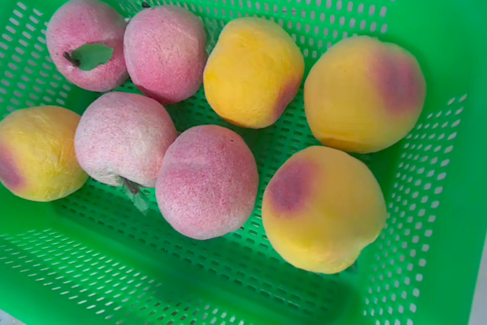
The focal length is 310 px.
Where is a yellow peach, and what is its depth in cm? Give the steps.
Position in the image: (321, 204)
Edges: (279, 254), (364, 164)
Size in pixels = sqrt((364 - 279)^2 + (254 - 164)^2) = 124 px
Actual size ≈ 7.4 cm
Distance = focal length * actual size / size in pixels = 310 * 7.4 / 124 = 18.5 cm
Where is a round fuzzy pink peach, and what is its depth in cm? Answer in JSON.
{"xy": [85, 21], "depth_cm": 26.3}
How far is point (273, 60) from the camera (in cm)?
22.3
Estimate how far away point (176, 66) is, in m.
0.253
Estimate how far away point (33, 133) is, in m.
0.243
